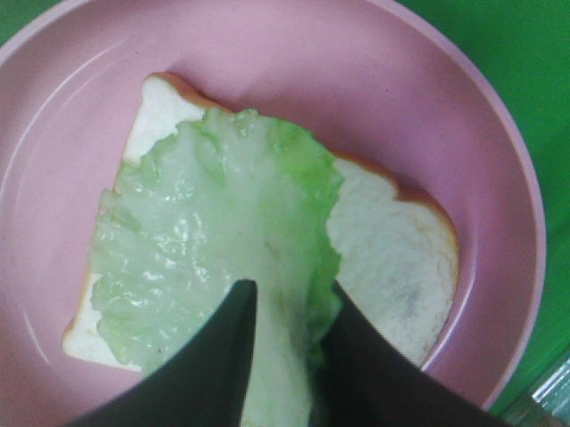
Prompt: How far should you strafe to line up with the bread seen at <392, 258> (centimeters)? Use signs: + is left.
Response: -3.7

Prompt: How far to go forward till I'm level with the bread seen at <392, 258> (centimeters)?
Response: 3.4

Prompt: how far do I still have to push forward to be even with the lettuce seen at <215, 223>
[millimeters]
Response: 11

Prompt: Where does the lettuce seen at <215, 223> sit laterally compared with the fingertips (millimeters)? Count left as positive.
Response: 19

